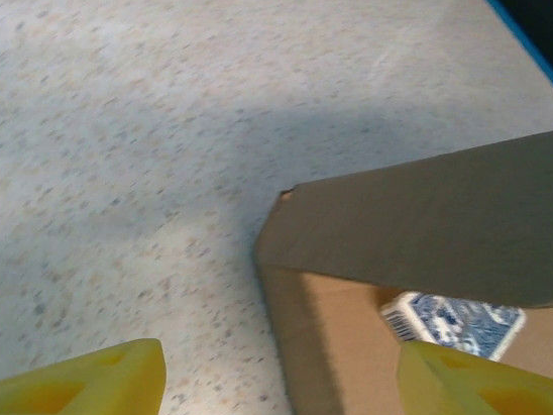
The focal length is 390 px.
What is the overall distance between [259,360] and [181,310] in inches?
1.86

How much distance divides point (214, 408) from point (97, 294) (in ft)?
0.25

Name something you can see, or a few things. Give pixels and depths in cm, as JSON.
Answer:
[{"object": "card pack", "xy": [452, 323], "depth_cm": 23.2}, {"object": "brown cardboard panel", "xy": [437, 217], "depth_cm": 10.7}]

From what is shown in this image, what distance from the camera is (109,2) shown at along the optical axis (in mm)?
272

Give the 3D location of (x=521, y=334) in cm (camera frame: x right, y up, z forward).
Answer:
(17.8, -9.2, 28.1)

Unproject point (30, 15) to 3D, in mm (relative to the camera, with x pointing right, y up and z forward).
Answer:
(-150, 117, 239)

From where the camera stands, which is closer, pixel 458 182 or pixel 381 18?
pixel 458 182

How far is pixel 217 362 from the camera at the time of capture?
0.616 feet

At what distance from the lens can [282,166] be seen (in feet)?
0.87

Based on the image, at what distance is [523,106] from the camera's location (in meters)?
0.47

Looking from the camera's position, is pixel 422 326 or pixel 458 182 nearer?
pixel 458 182

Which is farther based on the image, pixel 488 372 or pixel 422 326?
pixel 422 326

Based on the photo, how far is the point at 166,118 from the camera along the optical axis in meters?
0.24

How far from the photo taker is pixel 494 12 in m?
0.58

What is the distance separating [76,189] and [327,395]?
0.16 m

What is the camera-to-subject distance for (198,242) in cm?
21.3

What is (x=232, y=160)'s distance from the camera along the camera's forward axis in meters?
0.25

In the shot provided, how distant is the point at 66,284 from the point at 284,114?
0.602ft
